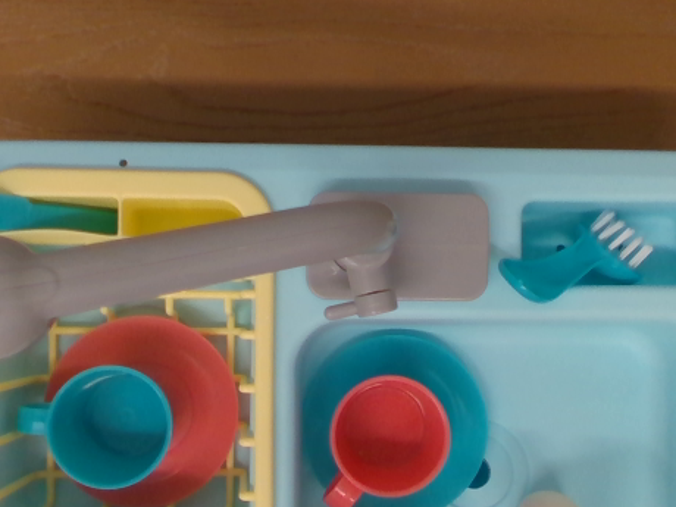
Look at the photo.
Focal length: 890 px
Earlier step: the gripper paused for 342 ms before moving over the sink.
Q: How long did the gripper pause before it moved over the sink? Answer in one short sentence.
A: It paused for 342 ms.
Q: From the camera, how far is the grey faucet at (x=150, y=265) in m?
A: Approximately 0.25 metres.
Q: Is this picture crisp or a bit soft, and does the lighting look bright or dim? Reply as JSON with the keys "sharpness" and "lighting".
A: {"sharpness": "a bit soft", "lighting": "dim"}
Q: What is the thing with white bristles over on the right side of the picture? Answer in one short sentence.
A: It is a teal toy scrubbing brush.
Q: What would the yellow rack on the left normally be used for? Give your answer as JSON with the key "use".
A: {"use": "holding washed dishes while they drain and dry"}
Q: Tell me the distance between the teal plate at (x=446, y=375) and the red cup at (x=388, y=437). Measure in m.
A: Approximately 0.05 metres.
